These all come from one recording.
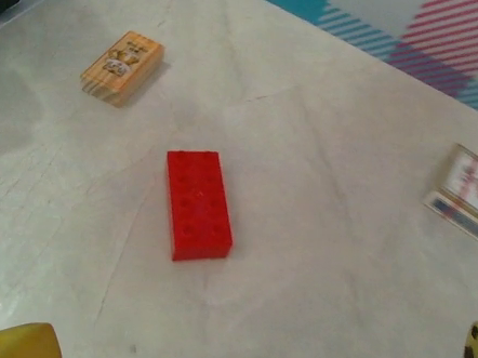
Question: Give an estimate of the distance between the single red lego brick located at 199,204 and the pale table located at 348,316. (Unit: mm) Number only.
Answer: 108

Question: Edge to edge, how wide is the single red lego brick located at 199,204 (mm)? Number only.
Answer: 31

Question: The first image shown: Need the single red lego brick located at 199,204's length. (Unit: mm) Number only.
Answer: 64

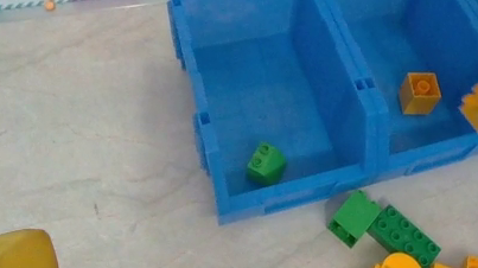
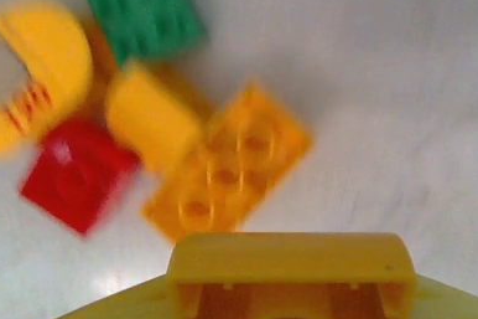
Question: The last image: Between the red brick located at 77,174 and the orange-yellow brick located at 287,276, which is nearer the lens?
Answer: orange-yellow brick

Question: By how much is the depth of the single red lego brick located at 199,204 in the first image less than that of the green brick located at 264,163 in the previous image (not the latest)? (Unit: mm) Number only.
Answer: 222

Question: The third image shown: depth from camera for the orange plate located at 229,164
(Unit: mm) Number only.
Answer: 171

